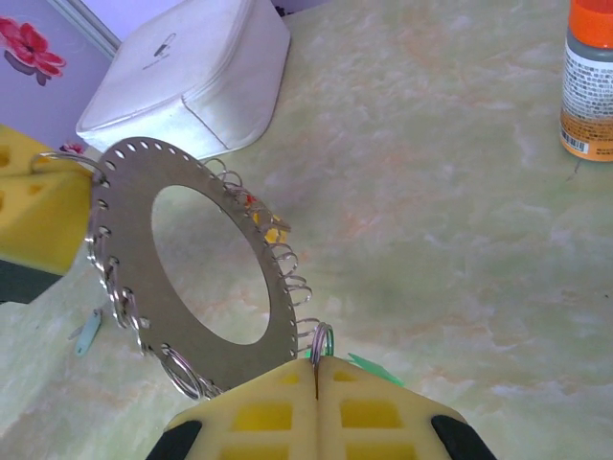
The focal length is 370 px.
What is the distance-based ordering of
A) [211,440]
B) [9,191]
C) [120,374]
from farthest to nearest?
[120,374] > [9,191] > [211,440]

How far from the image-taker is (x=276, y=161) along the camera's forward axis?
40.5 cm

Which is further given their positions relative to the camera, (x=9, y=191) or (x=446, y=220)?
(x=446, y=220)

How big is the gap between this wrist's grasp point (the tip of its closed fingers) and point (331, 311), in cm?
19.5

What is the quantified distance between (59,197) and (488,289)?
236 mm

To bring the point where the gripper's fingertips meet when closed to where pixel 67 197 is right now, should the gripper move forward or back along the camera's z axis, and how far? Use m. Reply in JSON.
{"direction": "forward", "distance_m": 0.036}

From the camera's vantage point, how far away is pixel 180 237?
42.1cm

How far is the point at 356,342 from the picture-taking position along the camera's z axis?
265 millimetres

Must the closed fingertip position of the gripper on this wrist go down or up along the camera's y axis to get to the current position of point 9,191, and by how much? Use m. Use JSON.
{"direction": "up", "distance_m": 0.050}

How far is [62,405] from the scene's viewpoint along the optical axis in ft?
1.24

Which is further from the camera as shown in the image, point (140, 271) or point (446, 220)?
point (446, 220)

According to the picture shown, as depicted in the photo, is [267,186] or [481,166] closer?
[481,166]

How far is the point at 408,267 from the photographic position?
274 mm

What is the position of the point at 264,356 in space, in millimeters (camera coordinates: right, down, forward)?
(-19, 55, 163)

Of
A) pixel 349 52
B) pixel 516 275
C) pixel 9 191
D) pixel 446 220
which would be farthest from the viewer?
pixel 349 52

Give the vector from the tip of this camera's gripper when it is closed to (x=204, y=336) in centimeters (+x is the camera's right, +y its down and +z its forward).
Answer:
(-4.1, 0.3, 4.6)

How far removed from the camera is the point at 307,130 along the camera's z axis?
15.96 inches

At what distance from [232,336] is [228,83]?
10.04 inches

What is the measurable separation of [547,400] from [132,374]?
337mm

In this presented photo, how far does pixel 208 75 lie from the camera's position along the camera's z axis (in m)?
0.38

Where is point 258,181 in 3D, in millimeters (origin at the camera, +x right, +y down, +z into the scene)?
(-55, -53, 403)

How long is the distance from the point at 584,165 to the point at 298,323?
0.23m

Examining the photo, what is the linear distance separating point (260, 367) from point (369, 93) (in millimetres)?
318

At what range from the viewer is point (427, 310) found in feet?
0.83

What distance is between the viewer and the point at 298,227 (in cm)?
34.3

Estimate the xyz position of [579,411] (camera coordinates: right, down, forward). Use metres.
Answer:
(0.140, 0.093, 0.190)

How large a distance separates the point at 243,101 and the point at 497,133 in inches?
10.18
